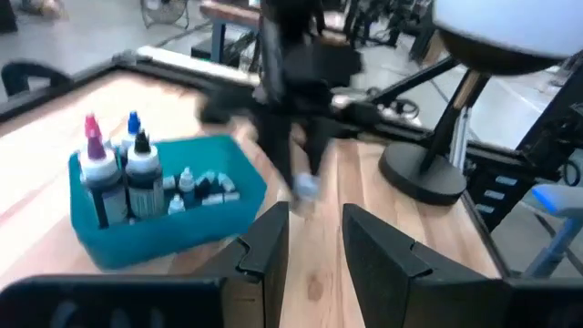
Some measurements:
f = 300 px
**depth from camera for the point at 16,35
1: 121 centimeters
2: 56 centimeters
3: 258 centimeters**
3: 258 centimeters

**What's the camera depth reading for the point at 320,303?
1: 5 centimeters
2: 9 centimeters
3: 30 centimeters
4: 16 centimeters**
3: 30 centimeters

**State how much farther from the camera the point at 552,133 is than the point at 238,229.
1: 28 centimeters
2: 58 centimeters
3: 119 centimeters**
1: 28 centimeters

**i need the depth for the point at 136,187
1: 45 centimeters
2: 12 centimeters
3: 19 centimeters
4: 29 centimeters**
4: 29 centimeters

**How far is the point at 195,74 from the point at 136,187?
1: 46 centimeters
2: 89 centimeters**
1: 46 centimeters

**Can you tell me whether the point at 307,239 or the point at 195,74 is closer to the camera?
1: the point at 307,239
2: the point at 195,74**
1: the point at 307,239

